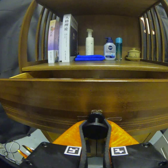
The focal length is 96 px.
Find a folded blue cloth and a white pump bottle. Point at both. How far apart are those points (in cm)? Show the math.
Folded blue cloth: at (89, 57), depth ≈ 41.5 cm
White pump bottle: at (89, 43), depth ≈ 44.6 cm
Difference in the image plane ≈ 10.4 cm
Depth difference = 44.6 − 41.5 = 3.1 cm
Straight-line distance = √(difference in the image plane² + depth difference²) = √(10.4² + 3.1²) = 10.9 cm
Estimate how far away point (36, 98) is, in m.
0.152
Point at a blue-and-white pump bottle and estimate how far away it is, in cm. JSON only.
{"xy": [109, 49], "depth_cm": 45.1}
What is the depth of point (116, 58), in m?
0.488
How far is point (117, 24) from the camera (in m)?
0.493
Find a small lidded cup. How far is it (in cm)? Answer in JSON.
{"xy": [133, 53], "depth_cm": 46.8}
